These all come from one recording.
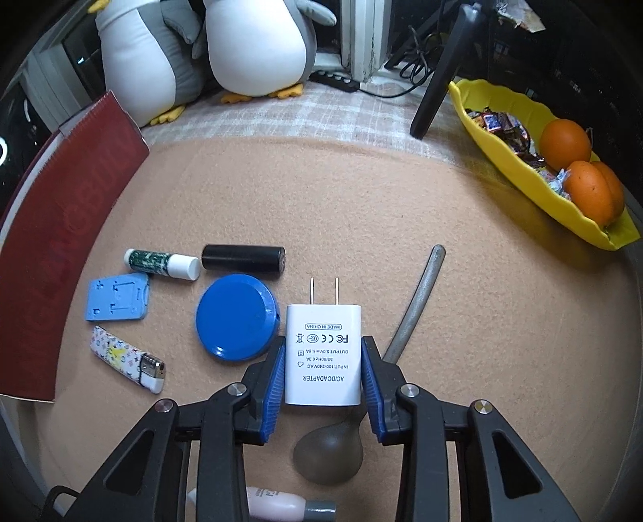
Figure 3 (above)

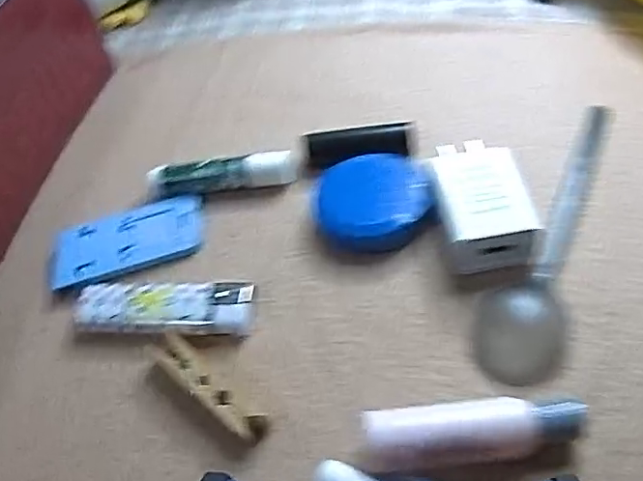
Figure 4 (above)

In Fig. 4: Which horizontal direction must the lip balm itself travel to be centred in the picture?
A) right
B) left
B

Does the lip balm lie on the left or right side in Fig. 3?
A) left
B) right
A

